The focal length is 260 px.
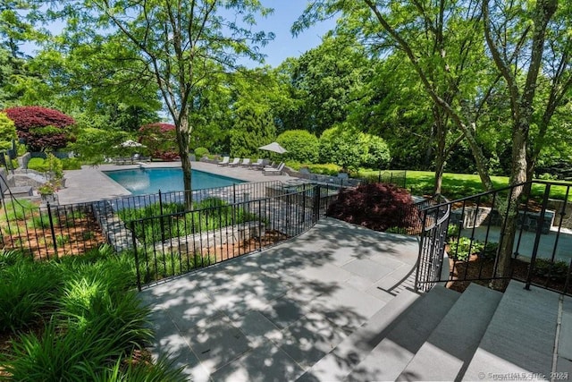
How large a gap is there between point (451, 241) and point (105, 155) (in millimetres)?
9921

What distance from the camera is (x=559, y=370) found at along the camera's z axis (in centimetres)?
180

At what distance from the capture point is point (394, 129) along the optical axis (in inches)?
419

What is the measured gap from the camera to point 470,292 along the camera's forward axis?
116 inches

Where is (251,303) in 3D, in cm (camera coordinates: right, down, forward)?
(-47, 152, 353)

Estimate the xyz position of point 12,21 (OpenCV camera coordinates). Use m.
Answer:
(-5.34, -3.32, 5.10)

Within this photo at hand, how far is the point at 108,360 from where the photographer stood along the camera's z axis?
2.26 meters

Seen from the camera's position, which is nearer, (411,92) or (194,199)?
(411,92)

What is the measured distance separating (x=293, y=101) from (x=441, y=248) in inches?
220

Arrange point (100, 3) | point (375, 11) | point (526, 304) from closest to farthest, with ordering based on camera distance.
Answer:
point (526, 304), point (375, 11), point (100, 3)

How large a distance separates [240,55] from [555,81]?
7.10 meters

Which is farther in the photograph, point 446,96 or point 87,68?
point 446,96

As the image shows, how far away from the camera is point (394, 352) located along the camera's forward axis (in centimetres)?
242

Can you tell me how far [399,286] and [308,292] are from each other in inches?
55.3

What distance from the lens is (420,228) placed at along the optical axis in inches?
316

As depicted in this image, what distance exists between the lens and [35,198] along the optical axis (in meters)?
10.3

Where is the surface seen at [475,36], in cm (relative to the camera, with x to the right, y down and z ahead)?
(476, -387, 654)

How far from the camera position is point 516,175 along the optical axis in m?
4.26

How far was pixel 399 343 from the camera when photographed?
2.50 meters

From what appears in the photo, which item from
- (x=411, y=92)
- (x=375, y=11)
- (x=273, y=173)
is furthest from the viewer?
(x=273, y=173)

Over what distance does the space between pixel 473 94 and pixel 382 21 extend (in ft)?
13.5

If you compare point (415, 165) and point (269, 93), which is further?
point (415, 165)

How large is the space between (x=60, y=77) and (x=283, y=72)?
5541mm
